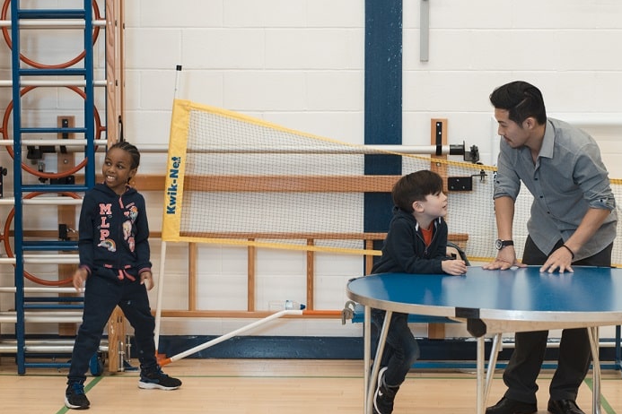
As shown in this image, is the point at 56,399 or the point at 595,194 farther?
the point at 56,399

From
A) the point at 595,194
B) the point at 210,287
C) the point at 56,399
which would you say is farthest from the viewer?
the point at 210,287

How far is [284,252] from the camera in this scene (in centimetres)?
556

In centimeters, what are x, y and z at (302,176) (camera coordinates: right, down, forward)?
(-4, -16, 543)

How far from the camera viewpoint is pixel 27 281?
5529mm

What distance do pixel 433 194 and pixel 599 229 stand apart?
0.83m

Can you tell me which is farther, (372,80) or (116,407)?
(372,80)

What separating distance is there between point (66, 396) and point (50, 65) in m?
1.89

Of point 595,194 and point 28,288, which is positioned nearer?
point 595,194

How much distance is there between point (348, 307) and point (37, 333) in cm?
256

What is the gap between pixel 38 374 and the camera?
5.27 metres

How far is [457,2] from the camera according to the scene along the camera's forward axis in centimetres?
538

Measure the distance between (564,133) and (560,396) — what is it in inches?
45.9

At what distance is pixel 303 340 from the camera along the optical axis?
18.2ft

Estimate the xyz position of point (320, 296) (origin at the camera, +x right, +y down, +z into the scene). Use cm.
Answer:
(6, 50, 556)

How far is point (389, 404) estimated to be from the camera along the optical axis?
13.7 ft

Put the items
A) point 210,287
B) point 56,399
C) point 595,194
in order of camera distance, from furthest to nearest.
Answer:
point 210,287 → point 56,399 → point 595,194

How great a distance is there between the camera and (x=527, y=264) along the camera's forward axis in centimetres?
436

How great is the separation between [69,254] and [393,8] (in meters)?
2.21

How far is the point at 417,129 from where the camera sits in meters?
5.44

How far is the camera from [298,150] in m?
5.40

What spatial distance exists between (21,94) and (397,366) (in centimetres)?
259

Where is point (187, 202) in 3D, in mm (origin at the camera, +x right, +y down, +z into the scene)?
(-677, -23, 5527)
